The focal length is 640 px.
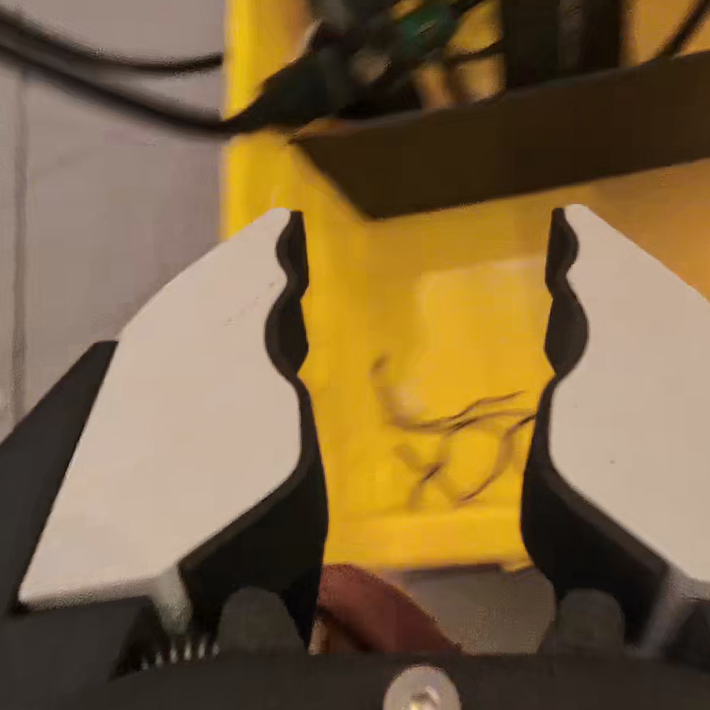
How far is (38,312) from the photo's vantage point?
36.2cm

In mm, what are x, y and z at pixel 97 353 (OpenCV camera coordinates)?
(-35, -2, 94)

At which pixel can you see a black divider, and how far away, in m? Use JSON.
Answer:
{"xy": [572, 131], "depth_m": 0.227}

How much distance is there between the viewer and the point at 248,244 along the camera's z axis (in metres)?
0.113

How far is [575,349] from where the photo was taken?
0.090 meters

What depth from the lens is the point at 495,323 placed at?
0.878ft

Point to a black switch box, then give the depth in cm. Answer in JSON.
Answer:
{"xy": [563, 32], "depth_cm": 24.4}

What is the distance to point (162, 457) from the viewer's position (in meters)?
0.079

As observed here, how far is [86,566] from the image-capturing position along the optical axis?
7.0cm

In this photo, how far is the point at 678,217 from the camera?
0.823 feet

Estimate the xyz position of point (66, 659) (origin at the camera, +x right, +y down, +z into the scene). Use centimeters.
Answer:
(-2.4, 2.5, 6.3)

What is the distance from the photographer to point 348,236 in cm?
28.0
